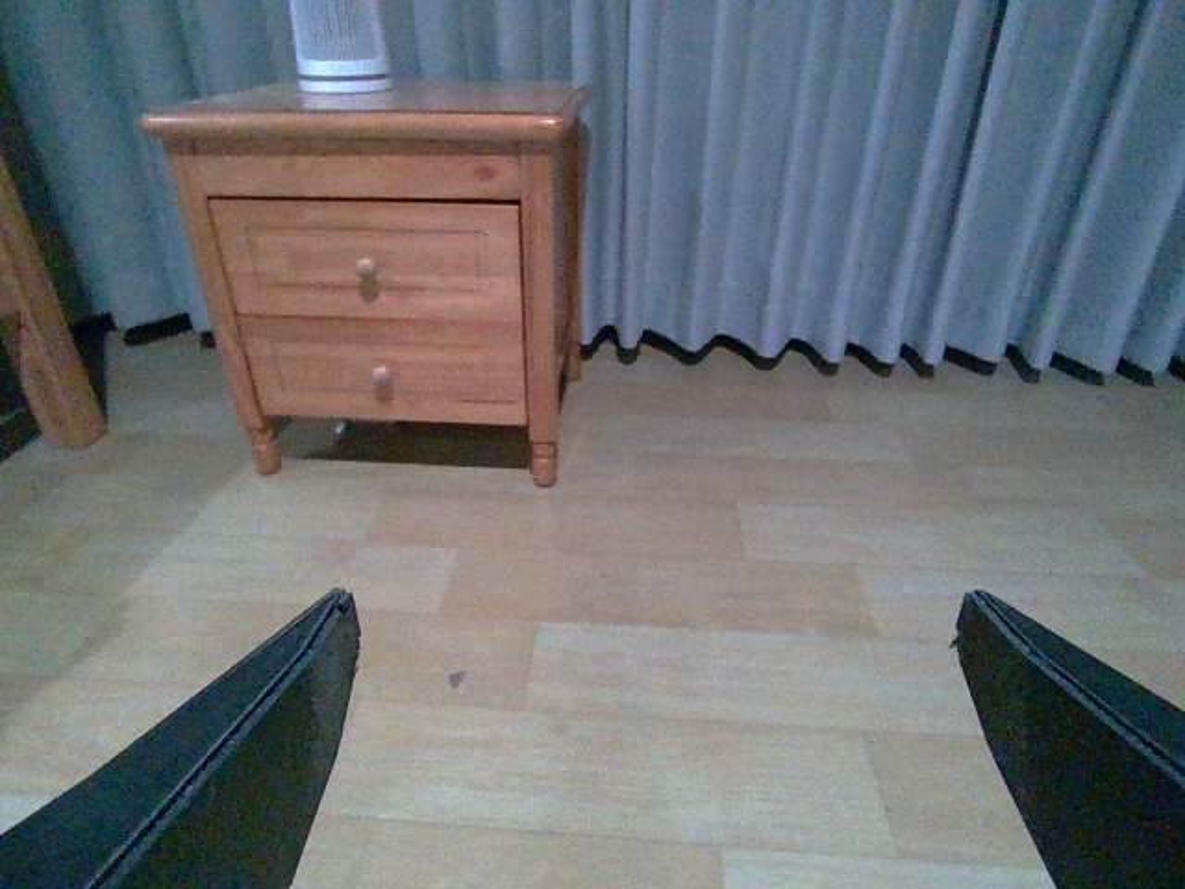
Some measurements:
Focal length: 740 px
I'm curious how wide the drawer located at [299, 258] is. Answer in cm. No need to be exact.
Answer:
About 14cm.
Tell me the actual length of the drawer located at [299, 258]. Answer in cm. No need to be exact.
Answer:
About 37cm.
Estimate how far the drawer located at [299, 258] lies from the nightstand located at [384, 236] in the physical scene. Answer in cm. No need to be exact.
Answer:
About 12cm.
